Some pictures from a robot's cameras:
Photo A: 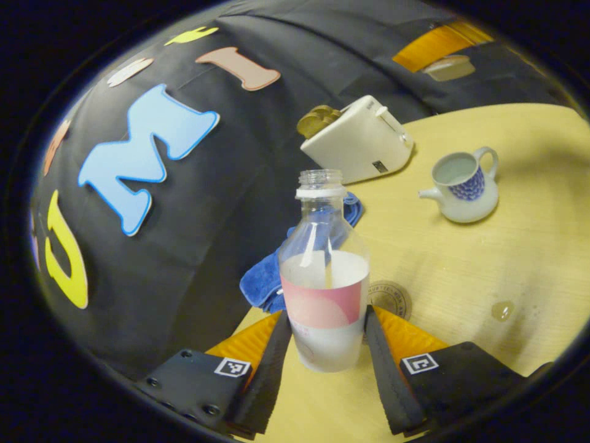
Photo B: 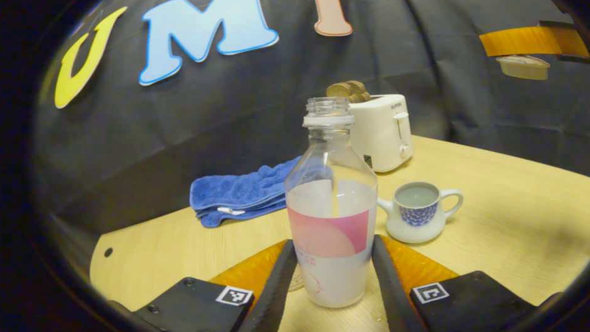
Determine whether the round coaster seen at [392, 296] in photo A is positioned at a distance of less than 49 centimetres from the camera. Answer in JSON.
{"result": true}

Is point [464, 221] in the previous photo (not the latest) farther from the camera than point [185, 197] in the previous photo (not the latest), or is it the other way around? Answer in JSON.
{"result": "point [185, 197] in the previous photo (not the latest)"}

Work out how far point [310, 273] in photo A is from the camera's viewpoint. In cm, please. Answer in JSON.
{"result_cm": 10.4}

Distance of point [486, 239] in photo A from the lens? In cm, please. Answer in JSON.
{"result_cm": 14.0}

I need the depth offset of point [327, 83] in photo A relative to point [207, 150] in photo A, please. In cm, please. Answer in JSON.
{"result_cm": 6.9}

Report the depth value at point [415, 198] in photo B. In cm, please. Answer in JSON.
{"result_cm": 21.6}

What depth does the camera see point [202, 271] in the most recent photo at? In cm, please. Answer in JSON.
{"result_cm": 26.8}

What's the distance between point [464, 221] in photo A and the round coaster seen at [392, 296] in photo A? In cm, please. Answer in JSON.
{"result_cm": 13.9}

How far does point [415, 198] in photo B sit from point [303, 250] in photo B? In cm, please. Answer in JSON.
{"result_cm": 17.3}

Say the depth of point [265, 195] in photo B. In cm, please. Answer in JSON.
{"result_cm": 41.2}

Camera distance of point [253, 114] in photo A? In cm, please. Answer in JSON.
{"result_cm": 42.2}

